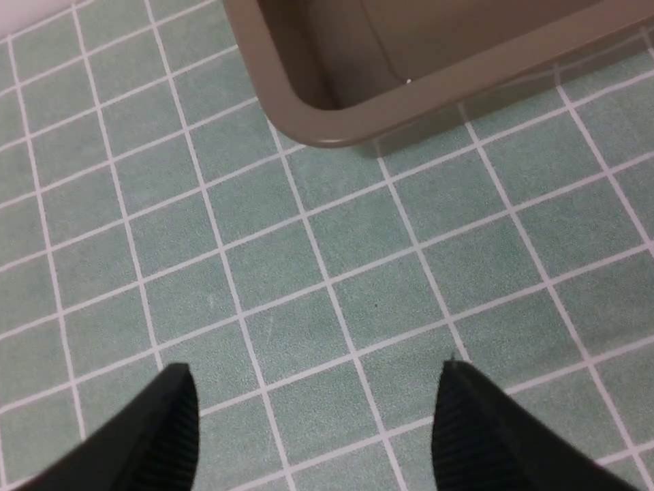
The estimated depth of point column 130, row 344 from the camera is 12.4in.
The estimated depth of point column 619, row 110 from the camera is 12.1in.
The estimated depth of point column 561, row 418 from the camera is 10.6in.
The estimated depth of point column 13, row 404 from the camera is 12.5in.
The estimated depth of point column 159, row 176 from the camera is 13.5in.
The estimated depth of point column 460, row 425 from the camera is 4.0in.
